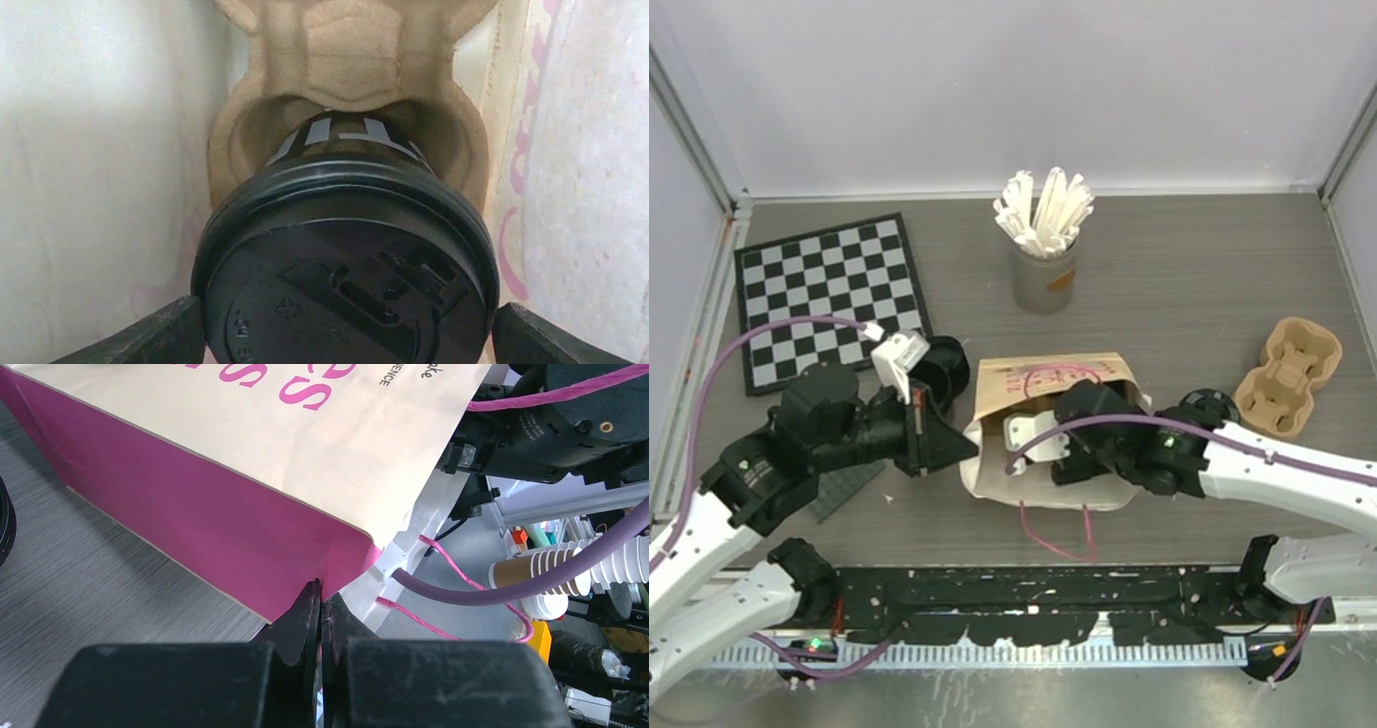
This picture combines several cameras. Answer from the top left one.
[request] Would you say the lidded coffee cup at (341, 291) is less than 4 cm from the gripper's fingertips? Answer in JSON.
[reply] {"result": true}
